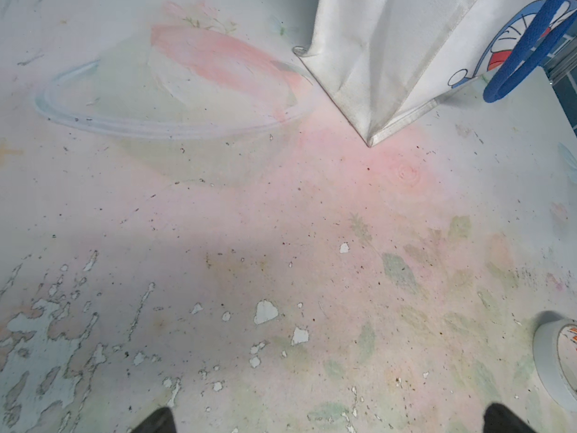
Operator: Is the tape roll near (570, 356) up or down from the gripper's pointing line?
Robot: down
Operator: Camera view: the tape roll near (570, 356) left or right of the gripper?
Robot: right
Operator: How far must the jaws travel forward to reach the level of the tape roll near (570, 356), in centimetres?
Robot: 21.5
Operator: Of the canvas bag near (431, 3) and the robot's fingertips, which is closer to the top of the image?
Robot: the canvas bag near (431, 3)
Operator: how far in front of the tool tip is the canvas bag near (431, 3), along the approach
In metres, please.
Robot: 0.277
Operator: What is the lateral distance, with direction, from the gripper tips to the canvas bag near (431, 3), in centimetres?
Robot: right: 9.1
